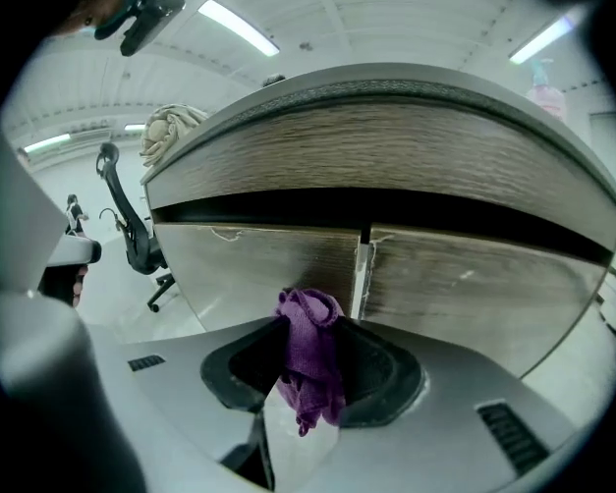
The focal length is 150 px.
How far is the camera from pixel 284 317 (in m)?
0.100

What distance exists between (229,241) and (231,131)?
9.3 centimetres

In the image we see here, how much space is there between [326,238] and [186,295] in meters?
0.352

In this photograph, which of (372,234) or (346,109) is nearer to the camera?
(346,109)

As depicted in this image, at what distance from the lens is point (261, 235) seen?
0.372ft

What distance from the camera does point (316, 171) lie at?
0.244ft

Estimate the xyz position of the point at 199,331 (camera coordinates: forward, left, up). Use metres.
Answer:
(0.682, 0.624, -0.491)

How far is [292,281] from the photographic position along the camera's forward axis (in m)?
0.121

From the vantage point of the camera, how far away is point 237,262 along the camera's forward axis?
139 millimetres

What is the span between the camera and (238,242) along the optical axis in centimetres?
12.7

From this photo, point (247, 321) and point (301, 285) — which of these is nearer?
point (301, 285)

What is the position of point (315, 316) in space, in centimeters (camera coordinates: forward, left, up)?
(9.8, -0.5, -4.9)

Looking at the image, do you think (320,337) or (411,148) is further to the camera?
(320,337)

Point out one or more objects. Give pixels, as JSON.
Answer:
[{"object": "purple cloth", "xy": [308, 372]}]

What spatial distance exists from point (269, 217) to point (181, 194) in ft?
0.396

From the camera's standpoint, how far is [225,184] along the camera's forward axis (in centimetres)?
10.1

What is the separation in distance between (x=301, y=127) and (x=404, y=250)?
3.57 inches

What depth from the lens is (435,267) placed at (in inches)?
2.88
